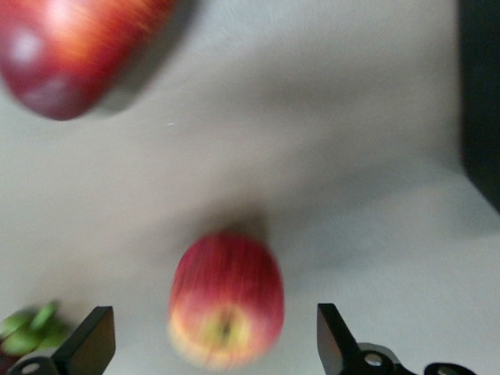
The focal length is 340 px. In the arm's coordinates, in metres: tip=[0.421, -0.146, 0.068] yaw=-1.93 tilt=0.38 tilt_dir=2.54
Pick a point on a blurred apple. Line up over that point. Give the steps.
Blurred apple: at (227, 300)
Going straight down, the gripper lands at: (224, 278)
Gap right in the image ≈ 0.002 m
Gap up in the image ≈ -0.007 m
Image right, in the arm's axes = (cos(yaw), sin(yaw)) = (cos(-1.93), sin(-1.93)) = (-0.352, -0.936)
Image up, in the arm's axes = (-sin(yaw), cos(yaw)) = (0.936, -0.352)
Move = gap right × image right + gap up × image up = 0.002 × (-0.352, -0.936) + (-0.007) × (0.936, -0.352) = (-0.007, 0.001) m
Goal = tip + move = (0.421, -0.146) + (-0.007, 0.001) = (0.414, -0.145) m
Distance to move = √((-0.007)² + 0.001²) = 0.007 m
Already lined up (within 0.02 m)? 0.007 < 0.02, so yes
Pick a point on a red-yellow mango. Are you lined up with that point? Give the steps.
Red-yellow mango: at (77, 33)
Going straight down, the gripper lands at: (224, 278)
Gap right in the image ≈ -0.052 m
Gap up in the image ≈ 0.124 m
Image right, in the arm's axes = (cos(yaw), sin(yaw)) = (cos(-1.93), sin(-1.93)) = (-0.352, -0.936)
Image up, in the arm's axes = (-sin(yaw), cos(yaw)) = (0.936, -0.352)
Move = gap right × image right + gap up × image up = -0.052 × (-0.352, -0.936) + 0.124 × (0.936, -0.352) = (0.134, 0.005) m
Goal = tip + move = (0.421, -0.146) + (0.134, 0.005) = (0.555, -0.141) m
Distance to move = √(0.134² + 0.005²) = 0.134 m
Lined up (within 0.02 m)? 0.134 ≥ 0.02, so no
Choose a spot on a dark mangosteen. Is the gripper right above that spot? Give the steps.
Dark mangosteen: at (15, 344)
Going straight down, the gripper lands at: (224, 278)
Gap right in the image ≈ -0.159 m
Gap up in the image ≈ -0.084 m
Image right, in the arm's axes = (cos(yaw), sin(yaw)) = (cos(-1.93), sin(-1.93)) = (-0.352, -0.936)
Image up, in the arm's axes = (-sin(yaw), cos(yaw)) = (0.936, -0.352)
Move = gap right × image right + gap up × image up = -0.159 × (-0.352, -0.936) + (-0.084) × (0.936, -0.352) = (-0.023, 0.178) m
Goal = tip + move = (0.421, -0.146) + (-0.023, 0.178) = (0.398, 0.032) m
Distance to move = √((-0.023)² + 0.178²) = 0.179 m
Lined up (within 0.02 m)? 0.179 ≥ 0.02, so no
